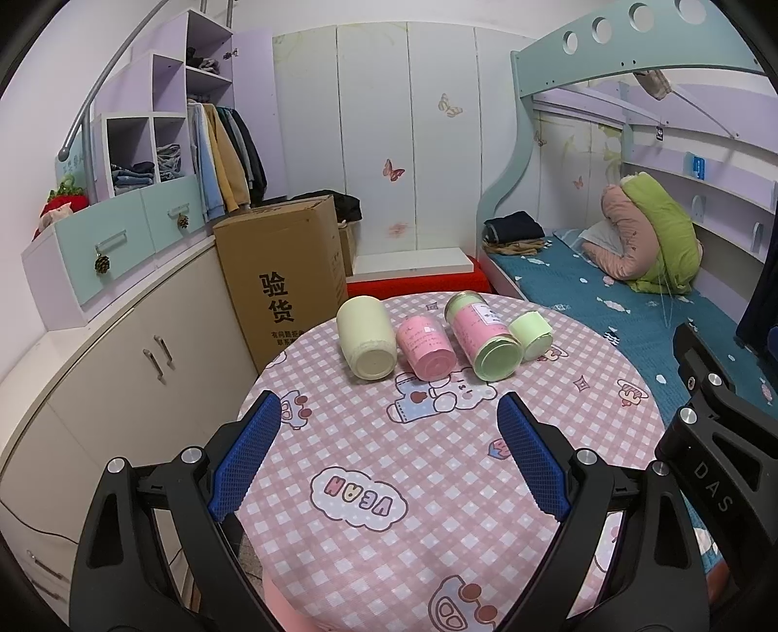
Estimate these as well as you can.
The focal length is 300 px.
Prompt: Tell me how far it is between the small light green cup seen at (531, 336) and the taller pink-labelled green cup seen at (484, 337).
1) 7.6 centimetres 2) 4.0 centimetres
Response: 1

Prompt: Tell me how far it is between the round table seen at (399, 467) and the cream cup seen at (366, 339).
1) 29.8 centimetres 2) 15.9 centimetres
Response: 2

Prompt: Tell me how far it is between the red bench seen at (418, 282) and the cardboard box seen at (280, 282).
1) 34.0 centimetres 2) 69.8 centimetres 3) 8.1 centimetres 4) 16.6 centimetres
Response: 2

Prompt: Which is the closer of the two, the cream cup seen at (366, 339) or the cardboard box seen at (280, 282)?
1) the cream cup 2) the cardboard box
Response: 1

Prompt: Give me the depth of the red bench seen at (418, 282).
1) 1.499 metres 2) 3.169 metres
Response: 1

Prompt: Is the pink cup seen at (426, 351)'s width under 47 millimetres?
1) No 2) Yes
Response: 1

